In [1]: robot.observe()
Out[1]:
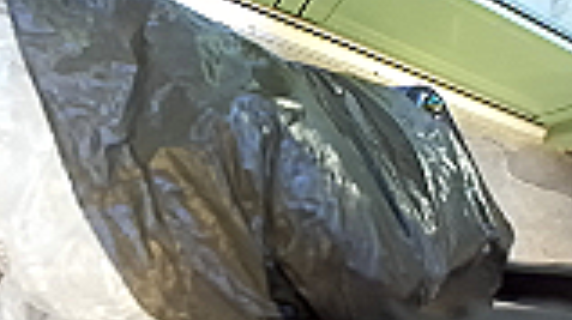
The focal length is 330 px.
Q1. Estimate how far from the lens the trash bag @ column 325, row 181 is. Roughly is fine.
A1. Its depth is about 13cm.

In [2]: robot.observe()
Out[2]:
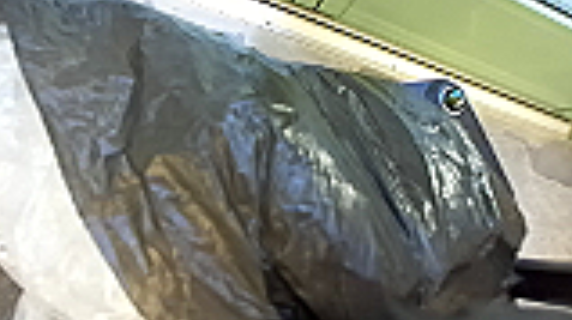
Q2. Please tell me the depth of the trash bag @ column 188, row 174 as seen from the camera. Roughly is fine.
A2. 13cm.

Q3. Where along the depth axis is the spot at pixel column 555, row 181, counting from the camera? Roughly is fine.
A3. It's 100cm away.

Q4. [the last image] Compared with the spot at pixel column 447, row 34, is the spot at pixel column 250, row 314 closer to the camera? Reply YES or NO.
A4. YES

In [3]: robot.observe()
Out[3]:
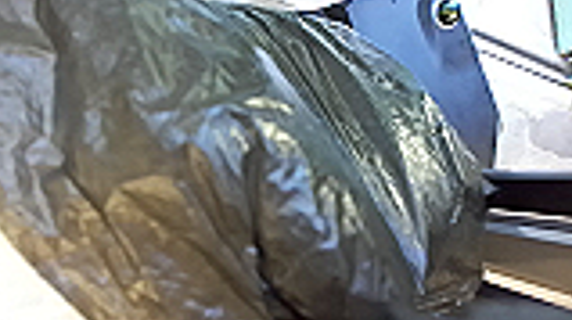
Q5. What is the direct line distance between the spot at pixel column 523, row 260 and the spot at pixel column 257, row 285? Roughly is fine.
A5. My estimate is 16cm.

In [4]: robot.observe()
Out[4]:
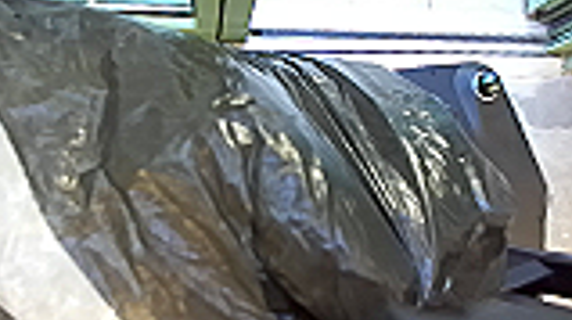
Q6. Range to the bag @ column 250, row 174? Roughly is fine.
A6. About 13cm from the camera.

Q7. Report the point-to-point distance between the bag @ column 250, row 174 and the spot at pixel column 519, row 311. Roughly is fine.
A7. It comes to 11cm.

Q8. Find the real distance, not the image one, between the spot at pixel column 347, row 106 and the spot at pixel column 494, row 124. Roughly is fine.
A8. Around 52cm.

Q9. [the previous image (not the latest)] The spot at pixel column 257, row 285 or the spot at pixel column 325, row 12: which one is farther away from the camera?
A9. The spot at pixel column 325, row 12 is further.

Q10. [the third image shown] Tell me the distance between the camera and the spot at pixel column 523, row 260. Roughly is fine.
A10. About 19cm.

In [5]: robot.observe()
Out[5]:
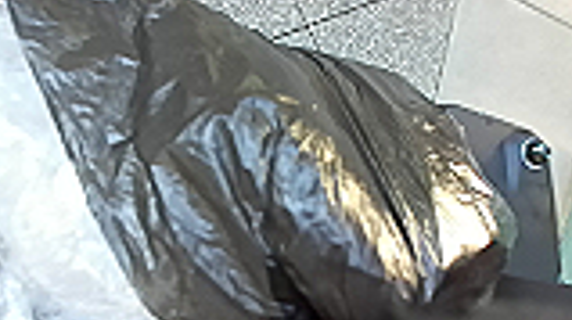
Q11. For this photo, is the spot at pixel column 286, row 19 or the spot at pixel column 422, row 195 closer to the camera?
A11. Closer: the spot at pixel column 422, row 195

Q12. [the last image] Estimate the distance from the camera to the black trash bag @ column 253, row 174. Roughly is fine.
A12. Roughly 12cm.

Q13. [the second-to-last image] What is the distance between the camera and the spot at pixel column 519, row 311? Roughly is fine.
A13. Somewhere near 12cm.

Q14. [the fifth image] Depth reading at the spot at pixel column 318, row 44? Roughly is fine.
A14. Roughly 88cm from the viewpoint.

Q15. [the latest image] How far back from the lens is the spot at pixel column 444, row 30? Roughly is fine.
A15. It's roughly 98cm from the lens.

